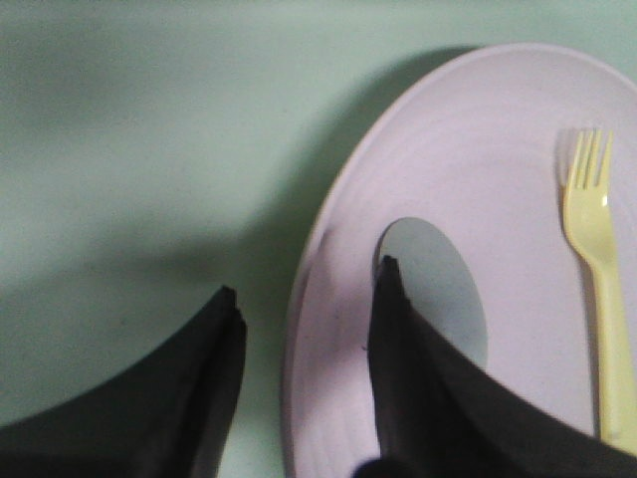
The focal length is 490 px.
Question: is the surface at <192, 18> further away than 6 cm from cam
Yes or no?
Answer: Yes

